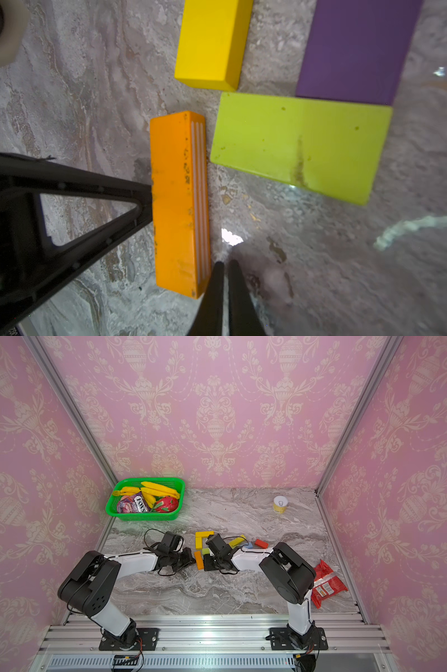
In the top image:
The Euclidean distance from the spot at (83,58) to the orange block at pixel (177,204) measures 15.2 cm.
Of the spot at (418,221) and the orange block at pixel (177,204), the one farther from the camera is the orange block at pixel (177,204).
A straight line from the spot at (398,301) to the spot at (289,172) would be 5.8 cm long.
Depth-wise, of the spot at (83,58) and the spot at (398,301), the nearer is the spot at (398,301).
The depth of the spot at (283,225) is 8.7 cm.
